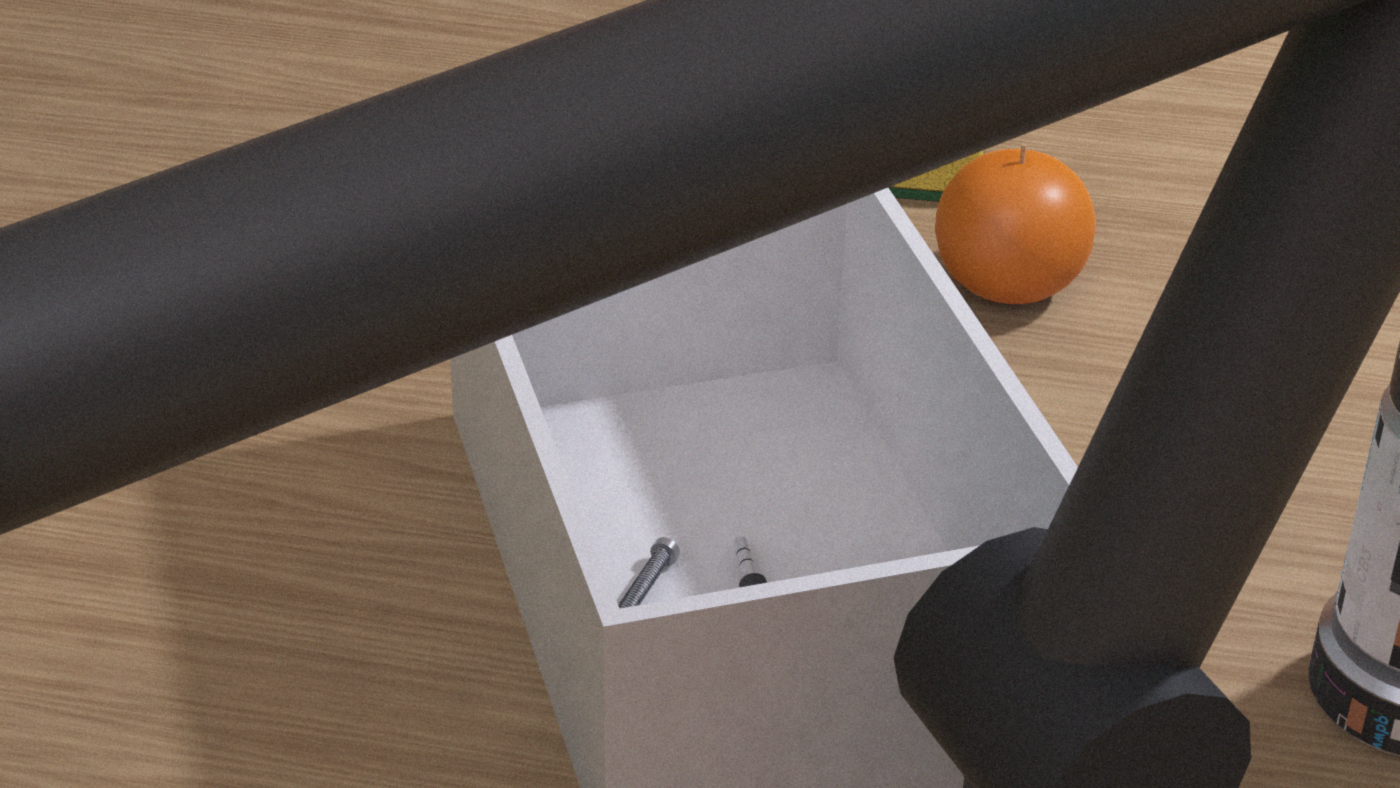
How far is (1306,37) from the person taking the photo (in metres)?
0.668

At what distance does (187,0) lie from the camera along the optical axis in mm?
1497

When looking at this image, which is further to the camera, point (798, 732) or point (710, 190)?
point (798, 732)

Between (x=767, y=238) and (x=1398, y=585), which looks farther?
(x=767, y=238)

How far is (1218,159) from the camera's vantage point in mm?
1355

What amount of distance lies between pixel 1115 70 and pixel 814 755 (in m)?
0.392

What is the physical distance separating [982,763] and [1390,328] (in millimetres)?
554

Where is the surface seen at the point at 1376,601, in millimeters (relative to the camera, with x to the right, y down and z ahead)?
(268, 82, 941)

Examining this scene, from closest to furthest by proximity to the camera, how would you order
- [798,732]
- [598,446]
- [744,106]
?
[744,106] < [798,732] < [598,446]

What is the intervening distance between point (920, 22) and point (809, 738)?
40.6 centimetres

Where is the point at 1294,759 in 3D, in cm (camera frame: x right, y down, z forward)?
(24.1, 14.8, 96.2)

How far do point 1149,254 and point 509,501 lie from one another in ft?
1.415

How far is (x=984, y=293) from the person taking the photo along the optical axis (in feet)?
3.968

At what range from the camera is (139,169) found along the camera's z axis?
1.327m

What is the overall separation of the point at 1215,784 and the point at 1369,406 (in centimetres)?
44.8

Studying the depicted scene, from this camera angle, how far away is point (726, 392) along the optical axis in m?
1.157

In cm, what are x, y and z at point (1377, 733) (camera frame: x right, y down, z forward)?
(27.3, 13.7, 95.7)

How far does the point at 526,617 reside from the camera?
3.324 feet

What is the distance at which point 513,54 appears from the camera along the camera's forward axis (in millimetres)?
548

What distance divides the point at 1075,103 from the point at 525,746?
0.458 meters

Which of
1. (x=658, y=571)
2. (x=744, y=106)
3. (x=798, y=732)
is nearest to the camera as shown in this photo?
(x=744, y=106)

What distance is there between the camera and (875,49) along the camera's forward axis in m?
0.556

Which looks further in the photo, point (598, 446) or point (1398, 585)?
point (598, 446)
